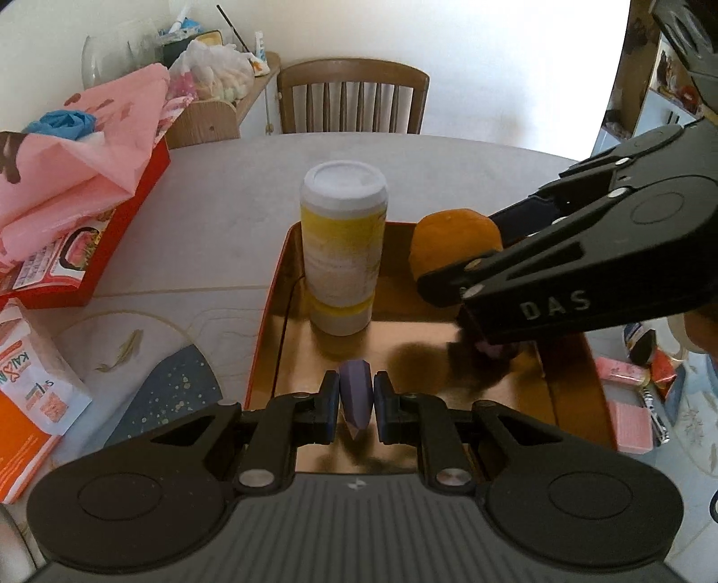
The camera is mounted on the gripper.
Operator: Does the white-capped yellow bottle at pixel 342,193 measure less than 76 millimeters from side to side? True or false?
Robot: True
